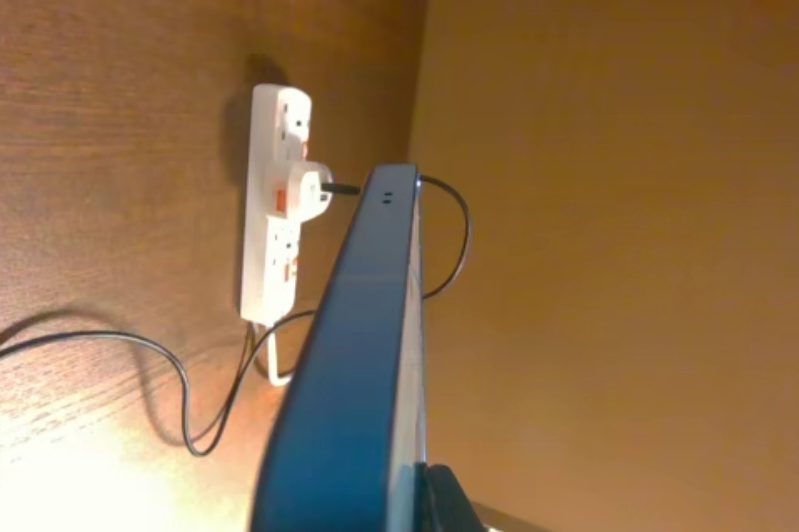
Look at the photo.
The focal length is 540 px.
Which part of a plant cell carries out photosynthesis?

The chloroplast

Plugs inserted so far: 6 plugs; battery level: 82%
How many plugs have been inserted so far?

6 plugs

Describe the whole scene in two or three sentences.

A white power strip lies on a brown wood-grain surface, with a white plug in one of its outlets and dark cables curling nearby. A long bluish-grey bar or panel reaches up from the bottom of the view, partly hiding a cable. The right side is a plain tan-brown surface.

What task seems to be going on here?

The gripper may be working with the plug in the power strip, though the exact task isn't clear.

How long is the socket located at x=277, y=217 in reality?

20.5 centimeters

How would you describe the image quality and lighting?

Slightly blurry, warm light, with a bright glare at lower left

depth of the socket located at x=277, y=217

44.6 centimeters

